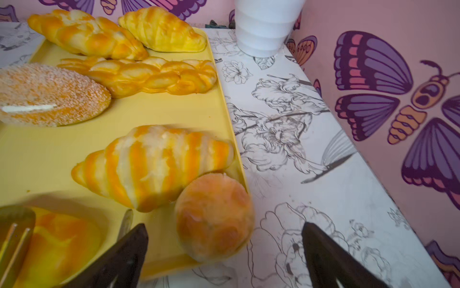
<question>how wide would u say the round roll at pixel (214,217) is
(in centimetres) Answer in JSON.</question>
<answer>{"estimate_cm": 6.5}</answer>
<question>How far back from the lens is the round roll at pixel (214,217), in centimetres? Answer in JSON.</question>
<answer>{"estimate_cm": 12.6}</answer>
